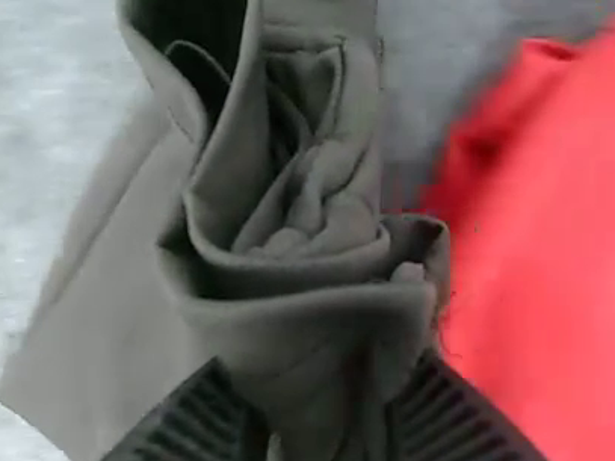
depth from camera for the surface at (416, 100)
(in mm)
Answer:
Roughly 195 millimetres.
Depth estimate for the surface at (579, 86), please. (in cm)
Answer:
Roughly 18.6 centimetres.
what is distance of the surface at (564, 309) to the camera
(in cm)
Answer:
Roughly 20.4 centimetres.
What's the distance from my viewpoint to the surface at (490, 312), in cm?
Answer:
Roughly 20.4 centimetres.
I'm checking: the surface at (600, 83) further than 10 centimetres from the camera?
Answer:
Yes.
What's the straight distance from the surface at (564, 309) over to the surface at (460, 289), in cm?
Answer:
Roughly 3.3 centimetres.
